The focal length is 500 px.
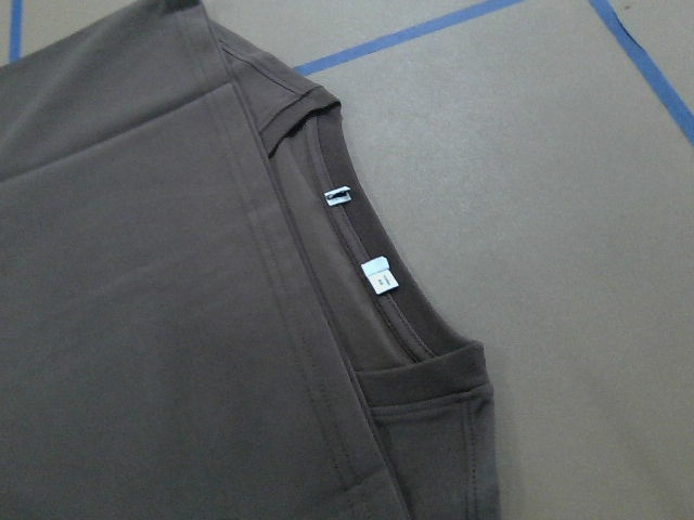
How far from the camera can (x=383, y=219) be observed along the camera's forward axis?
0.894 ft

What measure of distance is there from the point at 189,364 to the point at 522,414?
0.16 meters

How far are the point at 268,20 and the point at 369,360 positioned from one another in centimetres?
25.4

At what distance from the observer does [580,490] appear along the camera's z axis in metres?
0.20

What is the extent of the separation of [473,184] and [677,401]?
0.14 metres

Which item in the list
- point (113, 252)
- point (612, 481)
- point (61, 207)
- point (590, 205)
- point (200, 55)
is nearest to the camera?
point (612, 481)

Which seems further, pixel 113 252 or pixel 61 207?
pixel 61 207

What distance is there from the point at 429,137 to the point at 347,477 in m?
0.19

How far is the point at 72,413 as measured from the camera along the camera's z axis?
255mm

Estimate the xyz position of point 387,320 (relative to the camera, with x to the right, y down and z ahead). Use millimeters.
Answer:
(19, 31, 248)

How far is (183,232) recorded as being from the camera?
0.29 m

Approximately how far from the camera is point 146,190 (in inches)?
12.07

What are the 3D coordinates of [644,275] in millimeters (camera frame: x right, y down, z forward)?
(140, 8, 236)

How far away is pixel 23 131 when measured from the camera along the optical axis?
1.140 feet

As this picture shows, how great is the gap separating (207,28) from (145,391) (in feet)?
0.84

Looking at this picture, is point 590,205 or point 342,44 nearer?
point 590,205

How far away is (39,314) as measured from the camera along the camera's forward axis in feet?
0.93

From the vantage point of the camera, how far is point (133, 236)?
0.965 ft

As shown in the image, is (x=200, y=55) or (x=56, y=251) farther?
(x=200, y=55)

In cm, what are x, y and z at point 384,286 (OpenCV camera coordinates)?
(1.8, 1.4, 25.3)

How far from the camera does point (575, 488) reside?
205 mm

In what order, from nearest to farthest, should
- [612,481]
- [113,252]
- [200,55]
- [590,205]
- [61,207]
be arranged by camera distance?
[612,481], [590,205], [113,252], [61,207], [200,55]

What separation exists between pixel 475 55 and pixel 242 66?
0.15 meters
